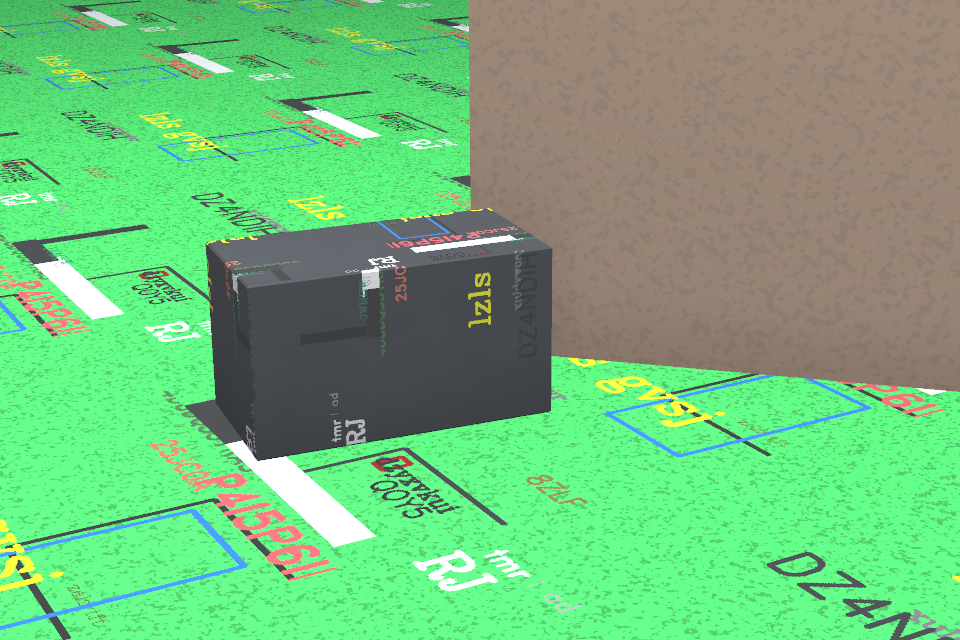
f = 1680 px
1. How far away from the viewer does the point at 623,133 sit? A rough figure will do. Don't use digits.
Seven hundred fifteen millimetres.
2. Report the depth value at the box near 379,330. A rough figure will do. Don't use digits.
Six hundred fifty-three millimetres.
3. Give me the depth of the point at 348,474. A rough figure will do. Don't use digits.
Six hundred thirty-eight millimetres.
4. Work out how far the point at 885,481 is from the camera's viewpoint. A rough figure will do. Don't use digits.
Six hundred twenty-nine millimetres.
5. distance camera the point at 417,256
A rough figure will do. Don't use digits.
Six hundred sixty millimetres.
6. How far is the point at 456,205 from where the picture was taken? A rough figure will do. Don't use digits.
One thousand millimetres.
